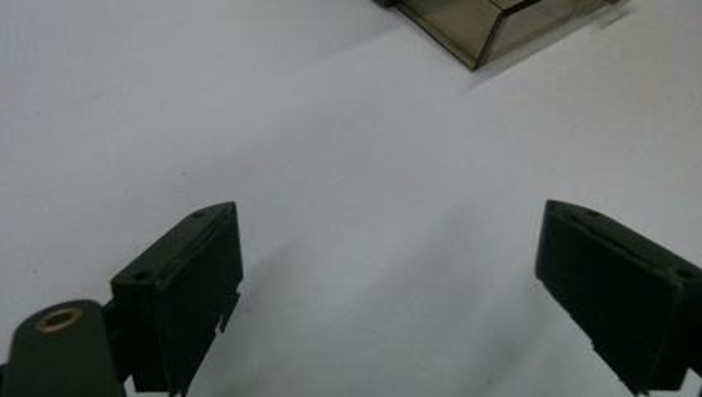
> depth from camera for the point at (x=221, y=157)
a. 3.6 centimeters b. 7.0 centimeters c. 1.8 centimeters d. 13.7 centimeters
d
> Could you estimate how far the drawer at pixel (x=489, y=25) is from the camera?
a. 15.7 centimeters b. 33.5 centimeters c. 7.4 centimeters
a
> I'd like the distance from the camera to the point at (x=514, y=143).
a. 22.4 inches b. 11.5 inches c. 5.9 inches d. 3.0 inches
c
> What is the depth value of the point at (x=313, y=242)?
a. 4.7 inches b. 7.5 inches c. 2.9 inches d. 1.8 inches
a
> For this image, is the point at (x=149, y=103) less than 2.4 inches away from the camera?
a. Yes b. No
b
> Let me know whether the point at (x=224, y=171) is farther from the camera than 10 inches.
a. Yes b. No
b
